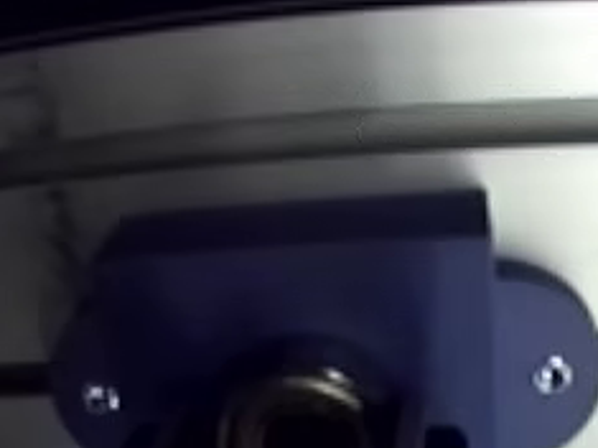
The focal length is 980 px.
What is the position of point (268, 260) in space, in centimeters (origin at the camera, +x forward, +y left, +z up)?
(17.5, 0.5, -0.7)

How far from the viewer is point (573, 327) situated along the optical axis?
0.618ft

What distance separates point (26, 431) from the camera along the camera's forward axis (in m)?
0.226

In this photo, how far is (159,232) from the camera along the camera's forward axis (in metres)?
0.188

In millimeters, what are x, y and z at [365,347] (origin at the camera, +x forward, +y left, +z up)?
(178, -12, -23)

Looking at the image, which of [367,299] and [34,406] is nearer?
[367,299]

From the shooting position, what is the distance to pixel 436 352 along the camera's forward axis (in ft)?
0.576

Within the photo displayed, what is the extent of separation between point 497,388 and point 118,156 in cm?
9.2

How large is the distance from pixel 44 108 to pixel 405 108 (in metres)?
0.073

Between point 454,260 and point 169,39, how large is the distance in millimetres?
70

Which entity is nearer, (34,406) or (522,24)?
(522,24)

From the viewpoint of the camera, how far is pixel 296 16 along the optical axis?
0.183 meters

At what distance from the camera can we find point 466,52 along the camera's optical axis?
0.592ft

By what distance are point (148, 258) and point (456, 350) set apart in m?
0.059

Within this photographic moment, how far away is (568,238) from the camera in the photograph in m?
0.191

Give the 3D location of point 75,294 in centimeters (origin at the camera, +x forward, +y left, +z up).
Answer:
(21.0, 4.9, -1.4)

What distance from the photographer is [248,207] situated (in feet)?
0.637

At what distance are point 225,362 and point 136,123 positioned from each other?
51 millimetres

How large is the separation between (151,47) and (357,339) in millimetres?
70

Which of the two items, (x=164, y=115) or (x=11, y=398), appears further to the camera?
(x=11, y=398)

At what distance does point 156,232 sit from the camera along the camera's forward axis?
0.619ft
